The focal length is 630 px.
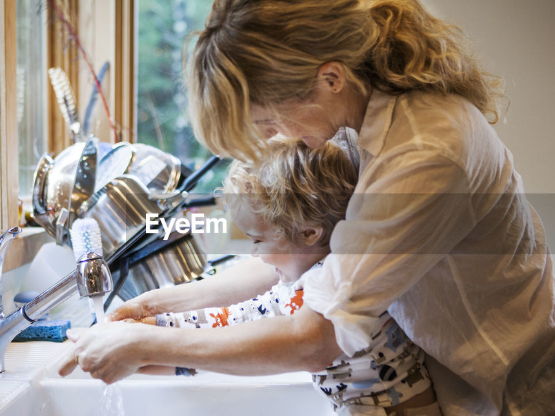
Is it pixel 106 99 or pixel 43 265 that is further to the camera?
pixel 106 99

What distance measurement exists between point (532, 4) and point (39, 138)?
1.56m

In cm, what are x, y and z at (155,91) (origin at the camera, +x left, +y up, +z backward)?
(56, 53, -287)

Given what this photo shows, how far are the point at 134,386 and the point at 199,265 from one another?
18.6 inches

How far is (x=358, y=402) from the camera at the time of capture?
3.04 feet

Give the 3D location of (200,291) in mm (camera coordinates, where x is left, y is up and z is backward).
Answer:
(148, -161, -1203)

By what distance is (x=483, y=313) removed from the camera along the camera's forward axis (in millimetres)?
851

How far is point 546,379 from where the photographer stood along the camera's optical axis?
0.90 m

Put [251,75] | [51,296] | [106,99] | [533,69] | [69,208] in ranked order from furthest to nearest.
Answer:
1. [106,99]
2. [533,69]
3. [69,208]
4. [51,296]
5. [251,75]

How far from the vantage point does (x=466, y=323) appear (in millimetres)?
849

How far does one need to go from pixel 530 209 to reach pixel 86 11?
1.86 meters

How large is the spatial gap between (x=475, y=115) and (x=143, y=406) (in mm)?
713

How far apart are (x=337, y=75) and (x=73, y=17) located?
1.69m

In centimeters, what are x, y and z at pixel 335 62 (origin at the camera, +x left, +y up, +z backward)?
(-7, 18, -81)

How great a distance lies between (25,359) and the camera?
1.13 metres

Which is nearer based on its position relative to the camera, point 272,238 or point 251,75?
point 251,75

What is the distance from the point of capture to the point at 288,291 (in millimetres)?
1089

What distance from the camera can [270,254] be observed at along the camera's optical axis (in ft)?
3.42

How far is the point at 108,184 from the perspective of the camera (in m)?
1.43

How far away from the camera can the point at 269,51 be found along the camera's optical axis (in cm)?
79

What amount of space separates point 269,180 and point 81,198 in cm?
56

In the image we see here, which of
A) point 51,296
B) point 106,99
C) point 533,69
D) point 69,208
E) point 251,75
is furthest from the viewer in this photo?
point 106,99

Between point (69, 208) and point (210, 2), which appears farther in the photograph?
point (69, 208)
